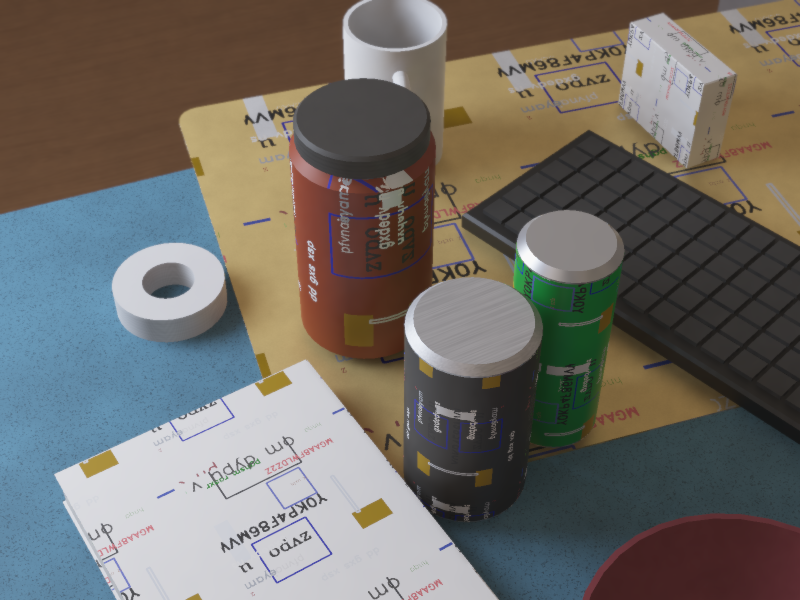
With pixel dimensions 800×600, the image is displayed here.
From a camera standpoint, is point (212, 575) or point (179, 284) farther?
point (179, 284)

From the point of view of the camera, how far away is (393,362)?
2.459 ft

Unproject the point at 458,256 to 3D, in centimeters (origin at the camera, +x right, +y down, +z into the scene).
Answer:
(3.8, -2.8, 81.5)

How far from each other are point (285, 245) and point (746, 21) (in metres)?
0.44

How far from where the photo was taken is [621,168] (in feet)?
2.81

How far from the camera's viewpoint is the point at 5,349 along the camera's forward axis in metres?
0.76

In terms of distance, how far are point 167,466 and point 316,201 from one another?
0.522 feet

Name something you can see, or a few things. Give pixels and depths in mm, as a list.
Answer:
- jar [362, 212]: 664 mm

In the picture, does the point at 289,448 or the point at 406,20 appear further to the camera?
the point at 406,20

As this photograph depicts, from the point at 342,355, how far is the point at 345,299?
0.155 feet

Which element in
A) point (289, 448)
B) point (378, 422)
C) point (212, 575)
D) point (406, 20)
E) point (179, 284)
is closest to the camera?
point (212, 575)

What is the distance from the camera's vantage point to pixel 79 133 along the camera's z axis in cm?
237.7

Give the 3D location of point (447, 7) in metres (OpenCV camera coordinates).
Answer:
(0.101, -0.619, 2.690)

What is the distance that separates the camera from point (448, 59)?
2.55 metres

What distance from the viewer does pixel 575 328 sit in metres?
0.63

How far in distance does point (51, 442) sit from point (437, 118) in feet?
1.09

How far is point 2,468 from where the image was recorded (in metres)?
0.69

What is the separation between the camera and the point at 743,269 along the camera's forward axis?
0.79 m
